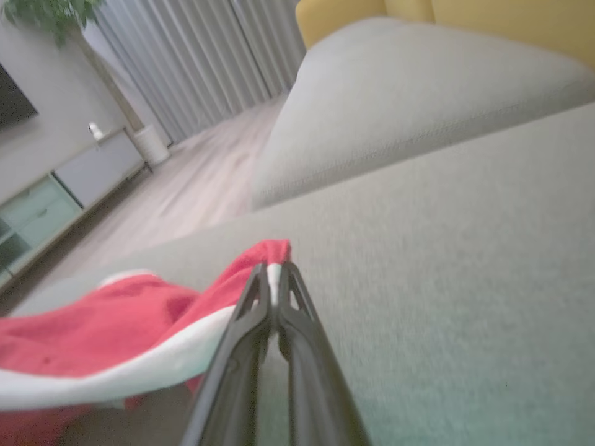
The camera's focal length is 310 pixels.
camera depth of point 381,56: 842 millimetres
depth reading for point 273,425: 140 millimetres
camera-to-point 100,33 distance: 3250 millimetres
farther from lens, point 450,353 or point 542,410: Point 450,353
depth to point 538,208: 195 millimetres
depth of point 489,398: 121 millimetres
